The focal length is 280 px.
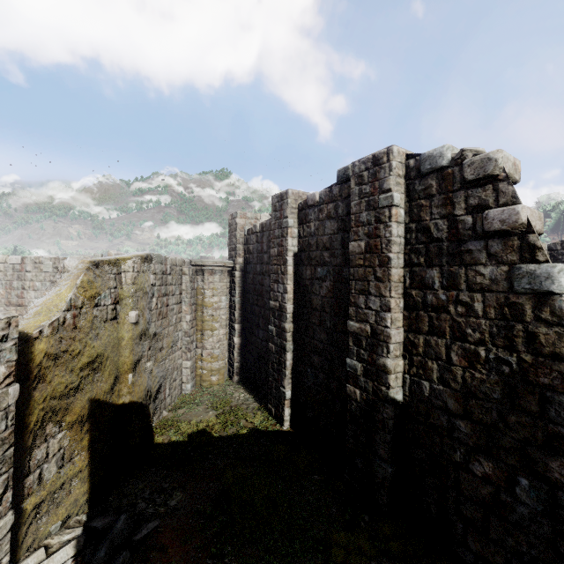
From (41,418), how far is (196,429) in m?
5.56

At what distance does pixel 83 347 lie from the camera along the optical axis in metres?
6.43

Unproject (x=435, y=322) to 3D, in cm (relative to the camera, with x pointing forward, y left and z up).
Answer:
(570, -311, -81)

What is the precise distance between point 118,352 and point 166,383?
417 cm

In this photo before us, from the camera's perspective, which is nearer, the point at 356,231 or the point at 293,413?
the point at 356,231

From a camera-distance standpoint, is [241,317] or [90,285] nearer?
[90,285]

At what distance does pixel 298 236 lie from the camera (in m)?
9.95

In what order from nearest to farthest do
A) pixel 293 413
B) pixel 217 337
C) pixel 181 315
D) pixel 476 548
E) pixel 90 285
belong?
pixel 476 548
pixel 90 285
pixel 293 413
pixel 181 315
pixel 217 337

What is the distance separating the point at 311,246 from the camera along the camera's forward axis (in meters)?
9.28

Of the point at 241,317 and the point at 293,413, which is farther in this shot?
the point at 241,317

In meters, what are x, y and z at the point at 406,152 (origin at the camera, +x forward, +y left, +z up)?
(6.34, -2.80, 2.92)

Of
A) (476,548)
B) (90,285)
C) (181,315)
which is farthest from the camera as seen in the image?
(181,315)

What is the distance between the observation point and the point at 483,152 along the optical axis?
16.7ft

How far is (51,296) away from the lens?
19.5 ft

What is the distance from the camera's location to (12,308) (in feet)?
44.1

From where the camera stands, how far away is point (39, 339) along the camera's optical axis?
207 inches

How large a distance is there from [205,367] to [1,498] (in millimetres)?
9365

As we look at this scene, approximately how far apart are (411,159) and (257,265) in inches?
314

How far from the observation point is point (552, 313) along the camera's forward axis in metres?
4.19

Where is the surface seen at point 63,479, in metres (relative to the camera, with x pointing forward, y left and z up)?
(6.01, 4.65, -4.21)

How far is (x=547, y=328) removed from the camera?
4.24 m

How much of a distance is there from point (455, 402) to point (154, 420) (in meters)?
9.92

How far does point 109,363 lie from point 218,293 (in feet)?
22.1
